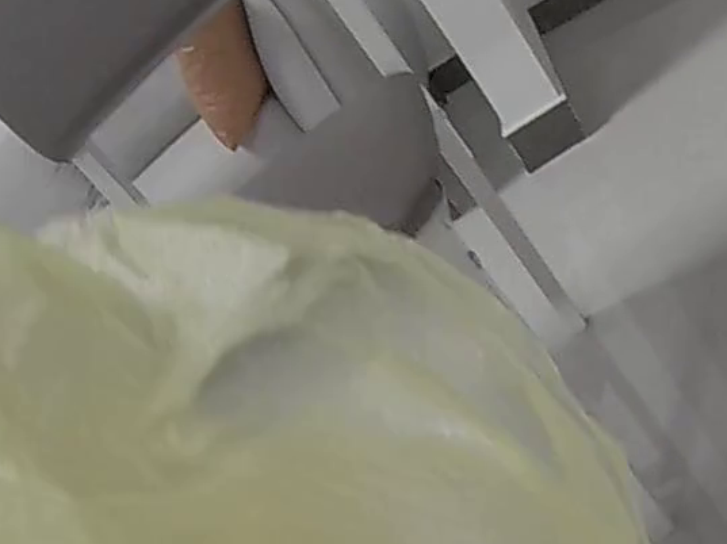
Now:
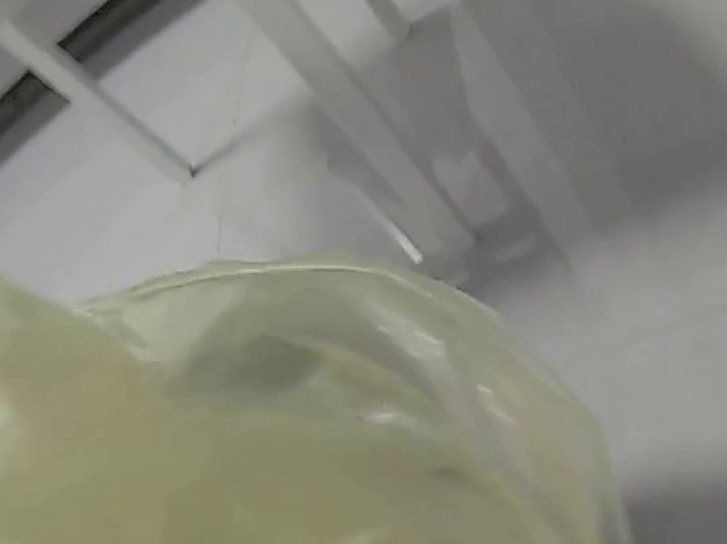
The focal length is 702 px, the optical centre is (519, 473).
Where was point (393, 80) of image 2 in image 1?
[574, 369]
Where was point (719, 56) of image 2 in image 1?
out of view
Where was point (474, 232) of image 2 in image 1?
[665, 516]
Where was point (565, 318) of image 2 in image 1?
out of view
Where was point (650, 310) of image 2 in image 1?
out of view
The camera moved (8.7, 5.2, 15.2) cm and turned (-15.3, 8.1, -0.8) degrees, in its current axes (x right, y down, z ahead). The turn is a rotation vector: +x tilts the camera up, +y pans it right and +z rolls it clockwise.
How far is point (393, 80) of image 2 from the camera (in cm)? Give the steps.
Match in image 1: (574, 369)
Lens distortion: too large to triangulate
Depth ≈ 70.1 cm
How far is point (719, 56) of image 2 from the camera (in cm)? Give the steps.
Match in image 1: out of view, so can't triangulate
Depth ≈ 52.8 cm
